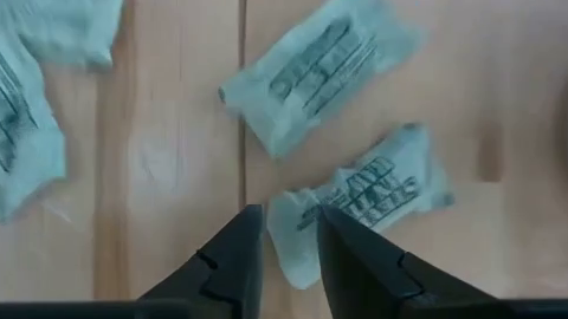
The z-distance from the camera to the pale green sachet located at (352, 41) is 12 centimetres.
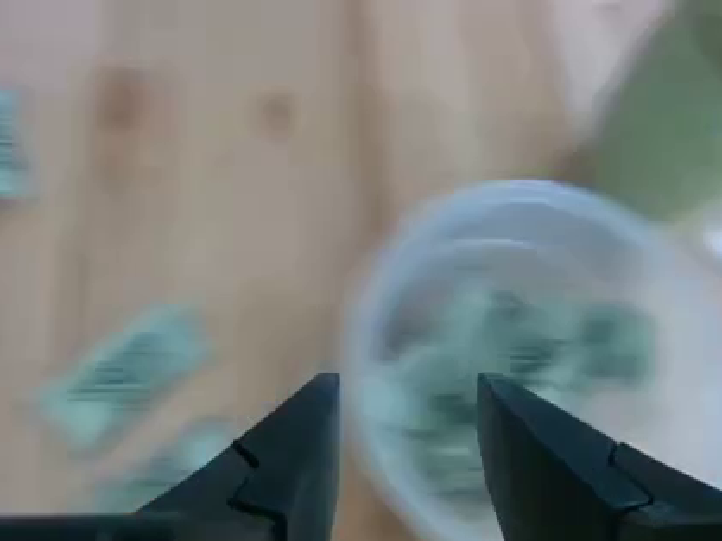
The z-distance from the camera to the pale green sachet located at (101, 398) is 20 centimetres.
